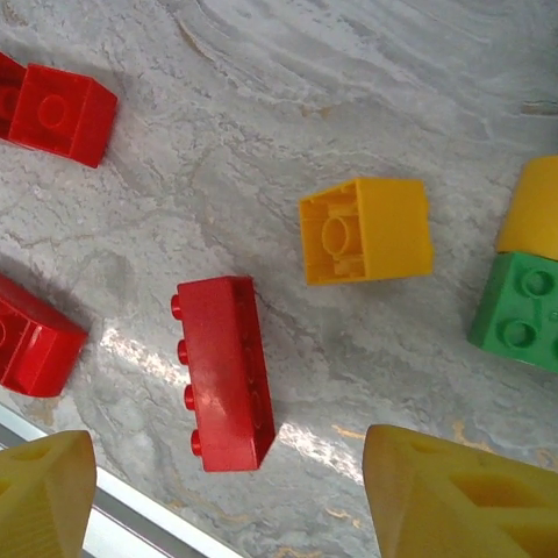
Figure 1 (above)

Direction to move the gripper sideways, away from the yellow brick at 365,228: left.
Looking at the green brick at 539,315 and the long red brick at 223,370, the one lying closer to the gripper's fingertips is the long red brick.
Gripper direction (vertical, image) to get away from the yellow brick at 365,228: down.
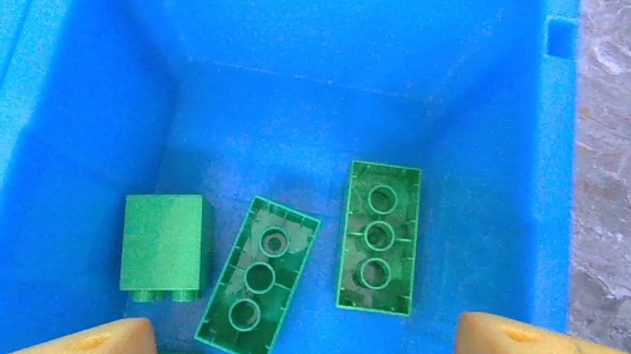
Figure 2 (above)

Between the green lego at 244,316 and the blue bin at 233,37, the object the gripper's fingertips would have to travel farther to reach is the blue bin.
